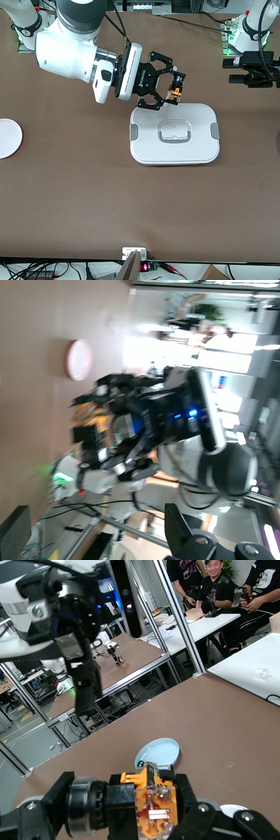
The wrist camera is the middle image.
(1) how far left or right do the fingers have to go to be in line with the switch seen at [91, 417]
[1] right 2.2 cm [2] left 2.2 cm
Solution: [2]
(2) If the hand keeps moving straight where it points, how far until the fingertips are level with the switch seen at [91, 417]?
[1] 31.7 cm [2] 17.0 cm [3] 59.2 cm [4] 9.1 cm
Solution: [2]
